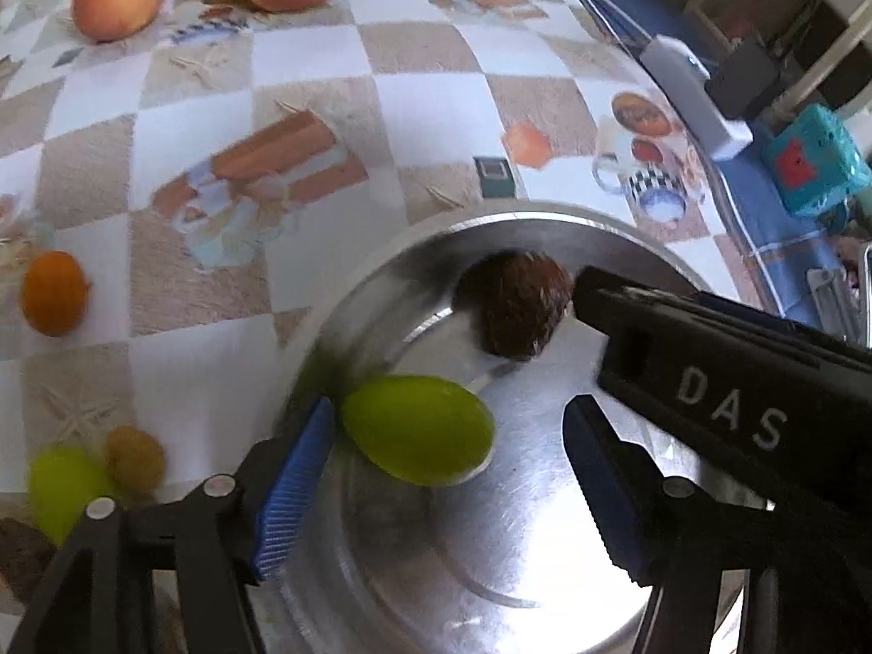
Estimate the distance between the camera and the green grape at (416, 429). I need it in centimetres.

13.5

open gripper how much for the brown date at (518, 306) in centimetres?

4.5

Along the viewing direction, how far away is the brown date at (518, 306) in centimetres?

17.7

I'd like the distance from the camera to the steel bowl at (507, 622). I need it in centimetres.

14.1

